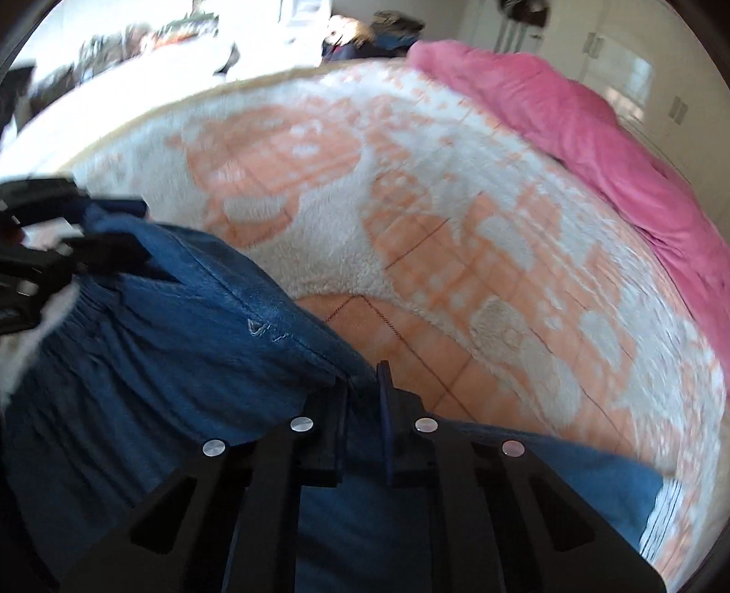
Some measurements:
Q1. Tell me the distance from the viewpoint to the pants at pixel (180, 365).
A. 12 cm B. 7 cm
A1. A.

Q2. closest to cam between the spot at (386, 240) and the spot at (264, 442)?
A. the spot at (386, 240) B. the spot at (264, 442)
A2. B.

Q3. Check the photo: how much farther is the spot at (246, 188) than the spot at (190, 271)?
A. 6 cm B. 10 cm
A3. B.

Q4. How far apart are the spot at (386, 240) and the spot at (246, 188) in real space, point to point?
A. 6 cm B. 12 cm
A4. B.

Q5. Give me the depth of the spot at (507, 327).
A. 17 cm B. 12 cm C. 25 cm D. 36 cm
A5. A.

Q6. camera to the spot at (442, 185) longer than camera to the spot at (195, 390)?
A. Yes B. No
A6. A.

